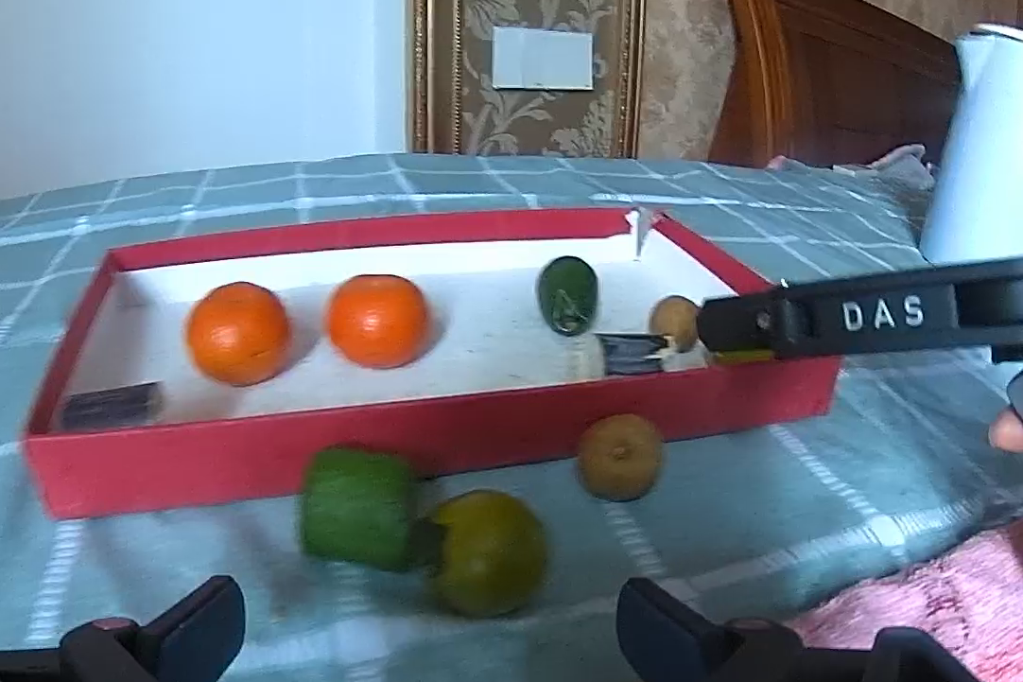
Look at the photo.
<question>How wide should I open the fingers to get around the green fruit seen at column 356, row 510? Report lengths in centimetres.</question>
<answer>The physical width of the green fruit seen at column 356, row 510 comes out to 3.1 cm.</answer>
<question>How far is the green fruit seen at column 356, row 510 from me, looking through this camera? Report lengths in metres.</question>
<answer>From where the picture was taken, the green fruit seen at column 356, row 510 is about 0.185 m away.</answer>
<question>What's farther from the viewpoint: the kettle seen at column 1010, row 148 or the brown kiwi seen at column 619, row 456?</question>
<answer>Checking the kettle seen at column 1010, row 148 against the brown kiwi seen at column 619, row 456, the farther from the camera turns out to be the kettle.</answer>
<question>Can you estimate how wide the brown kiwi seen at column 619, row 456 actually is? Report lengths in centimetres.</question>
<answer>The real-world width of the brown kiwi seen at column 619, row 456 is close to 2.9 cm.</answer>
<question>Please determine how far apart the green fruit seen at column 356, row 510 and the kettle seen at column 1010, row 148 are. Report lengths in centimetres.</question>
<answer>distance from the green fruit seen at column 356, row 510 to the kettle seen at column 1010, row 148 is roughly 56.6 cm</answer>
